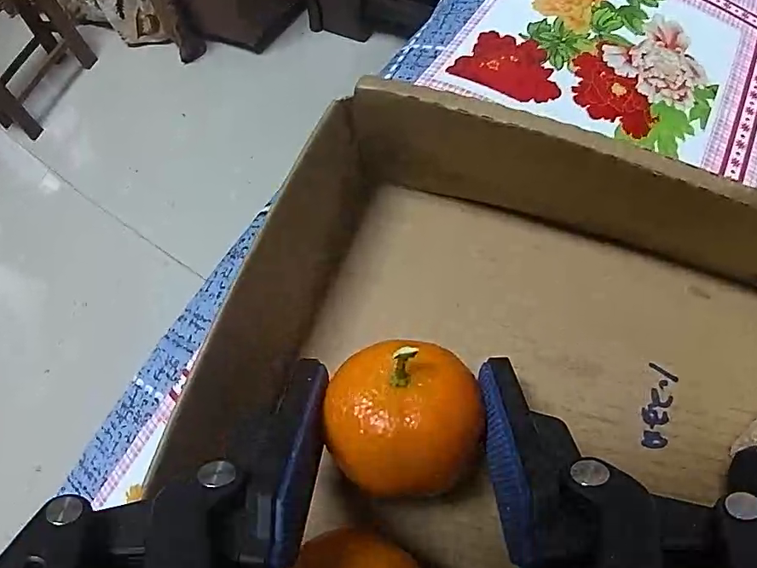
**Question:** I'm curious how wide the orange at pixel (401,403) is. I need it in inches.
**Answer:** approx. 1.3 inches

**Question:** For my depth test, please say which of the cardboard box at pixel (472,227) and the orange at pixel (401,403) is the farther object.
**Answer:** the cardboard box

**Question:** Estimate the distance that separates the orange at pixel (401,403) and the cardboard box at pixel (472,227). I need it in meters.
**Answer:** approx. 0.066 meters

